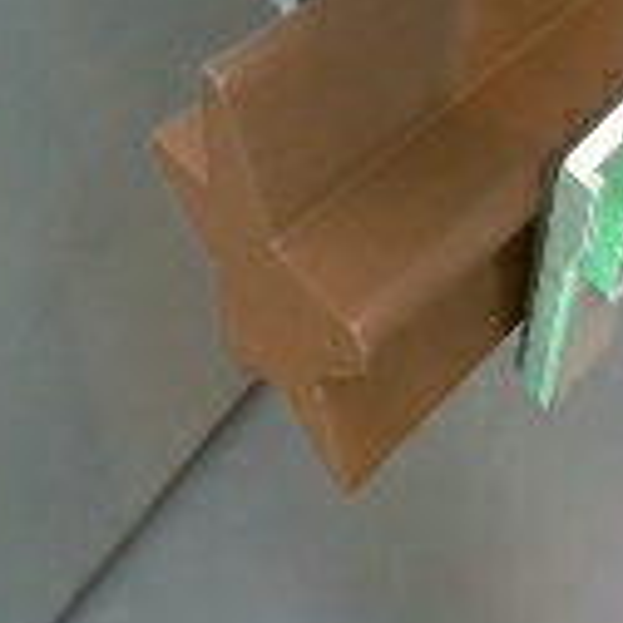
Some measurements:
Operator: distance from camera to the spot at pixel x=46, y=205? (in cm) Roughly is fine. Answer in a sentence.
Robot: The range from the camera to the spot at pixel x=46, y=205 is 30 centimeters.
Operator: distance from camera to the spot at pixel x=185, y=76? (in cm) Roughly is fine. Answer in a sentence.
Robot: The range from the camera to the spot at pixel x=185, y=76 is 33 centimeters.
Operator: distance from camera to the spot at pixel x=12, y=195? (in cm) Roughly is fine. Answer in a sentence.
Robot: The range from the camera to the spot at pixel x=12, y=195 is 30 centimeters.
Operator: distance from camera to the spot at pixel x=46, y=254? (in cm) Roughly is fine. Answer in a sentence.
Robot: The range from the camera to the spot at pixel x=46, y=254 is 30 centimeters.
Operator: distance from camera to the spot at pixel x=269, y=274? (in cm) Roughly is fine. Answer in a sentence.
Robot: The range from the camera to the spot at pixel x=269, y=274 is 12 centimeters.
Operator: distance from camera to the spot at pixel x=595, y=318? (in cm) Roughly is fine. Answer in a sentence.
Robot: The range from the camera to the spot at pixel x=595, y=318 is 13 centimeters.
Operator: If I'm looking through this camera, how far away is the spot at pixel x=46, y=210? (in cm) Roughly is fine. Answer in a sentence.
Robot: The range from the camera to the spot at pixel x=46, y=210 is 30 centimeters.
Operator: How far from the spot at pixel x=269, y=274 is the spot at pixel x=46, y=210? (in cm) Roughly is fine. Answer in a sentence.
Robot: Taking depth into account, the spot at pixel x=46, y=210 and the spot at pixel x=269, y=274 are 21 centimeters apart.
